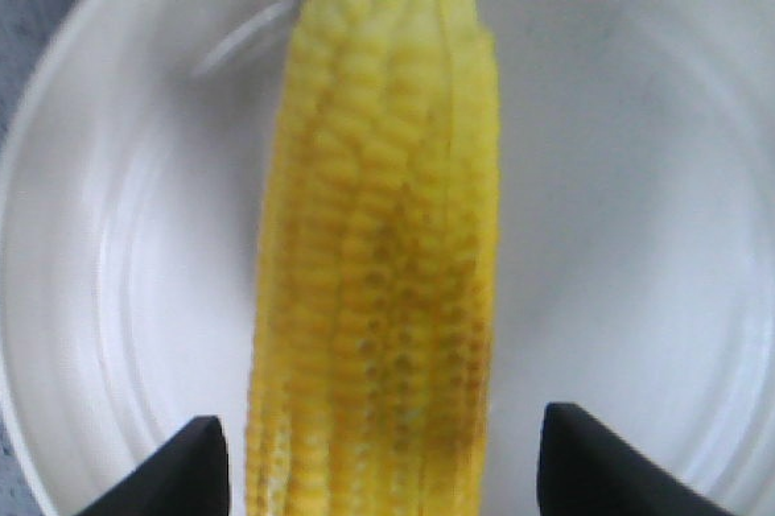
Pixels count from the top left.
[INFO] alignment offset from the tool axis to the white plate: Right by 65 mm, up by 21 mm.
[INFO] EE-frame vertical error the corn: Up by 40 mm.
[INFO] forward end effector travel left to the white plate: 42 mm.
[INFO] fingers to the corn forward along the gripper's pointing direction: 7 mm.
